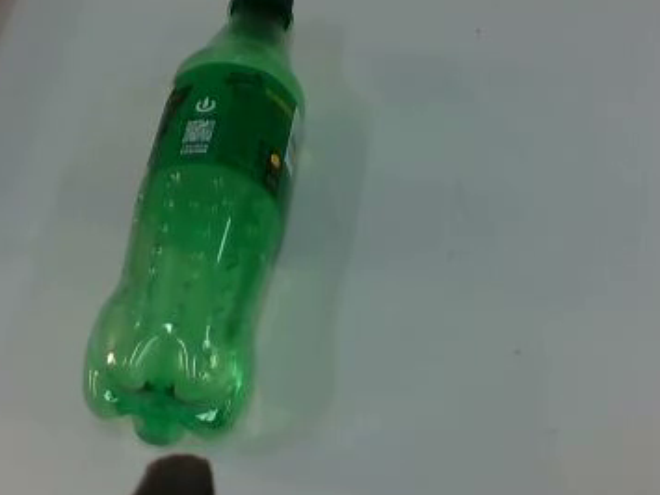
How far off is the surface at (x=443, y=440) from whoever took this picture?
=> 44.1 cm.
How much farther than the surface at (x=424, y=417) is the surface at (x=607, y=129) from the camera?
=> 10.3 cm.
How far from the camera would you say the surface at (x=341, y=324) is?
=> 47.4 cm.
